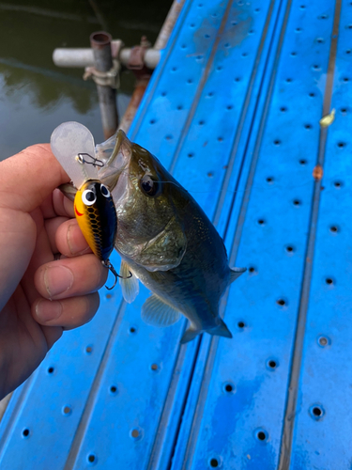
Please tell me the depth of the metal pipe at (102, 89) as seen from the camera. (in millimetres) No need to be exact.
Answer:
800 mm
Work out how far pixel (264, 230) is from the camera's viewpoint. (in millimetres) No need to be exact.
Answer:
425 mm
how about pixel (227, 357), is it farther than 500 mm from the camera
Answer:
no
Work out whether pixel (329, 380) or pixel (210, 202) is the more distant one.
Answer:
pixel (210, 202)
